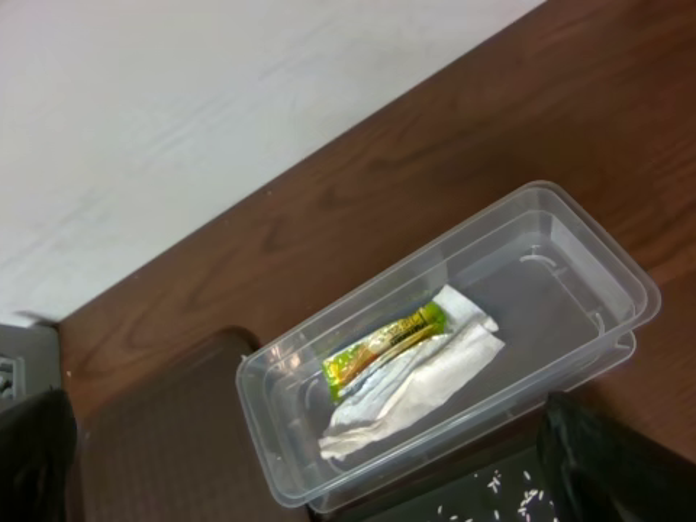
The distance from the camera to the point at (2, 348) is 581 millimeters.
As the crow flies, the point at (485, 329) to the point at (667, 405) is 142 millimeters.
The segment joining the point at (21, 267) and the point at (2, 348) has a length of 113 millimeters.
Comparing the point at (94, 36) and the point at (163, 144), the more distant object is the point at (163, 144).
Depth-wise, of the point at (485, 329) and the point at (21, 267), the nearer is the point at (485, 329).
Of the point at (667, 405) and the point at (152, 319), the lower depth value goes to the point at (667, 405).
